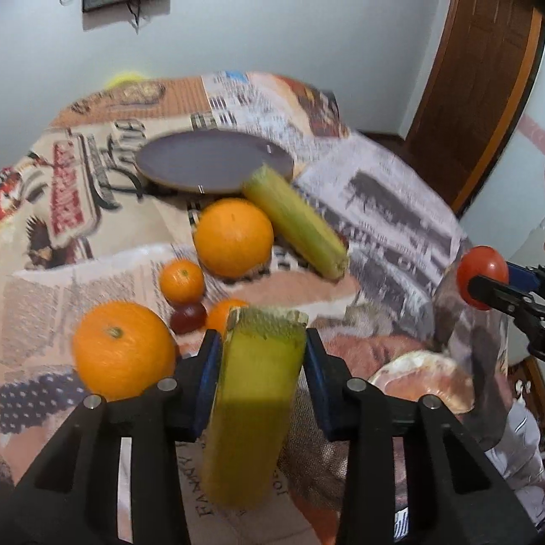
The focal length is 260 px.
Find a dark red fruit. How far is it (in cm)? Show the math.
Location: (189, 317)
Edge pixels: (185, 305), (190, 332)
Apparent size = √((190 - 185)² + (332 - 305)²) = 27 px
Real size ≈ 1.9 cm
Distance from the camera = focal length × real size / apparent size = 260 × 1.9 / 27 = 18.3 cm
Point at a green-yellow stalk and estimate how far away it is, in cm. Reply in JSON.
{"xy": [258, 403], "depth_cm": 9.2}
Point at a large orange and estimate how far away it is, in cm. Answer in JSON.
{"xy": [234, 238], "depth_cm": 18.5}
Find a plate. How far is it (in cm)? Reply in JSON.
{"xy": [195, 159], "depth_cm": 29.9}
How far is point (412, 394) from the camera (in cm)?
15.2
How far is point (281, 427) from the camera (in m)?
0.094
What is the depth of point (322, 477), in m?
0.116
